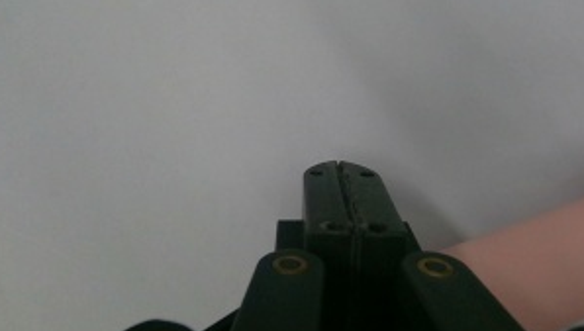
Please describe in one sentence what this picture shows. A black gripper with its two jaws closed together extends over a plain light grey surface, with part of what appears to be a person's arm visible at the lower right.
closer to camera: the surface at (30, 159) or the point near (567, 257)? The closer one is the point near (567, 257).
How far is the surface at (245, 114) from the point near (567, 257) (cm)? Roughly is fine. I'd say 9 cm.
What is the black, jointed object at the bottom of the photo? A gripper with two jaws.
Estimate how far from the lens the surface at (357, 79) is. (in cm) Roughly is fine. 13 cm.
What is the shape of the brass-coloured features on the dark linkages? They are ring-shaped.
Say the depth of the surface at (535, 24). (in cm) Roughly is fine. Close to 12 cm.
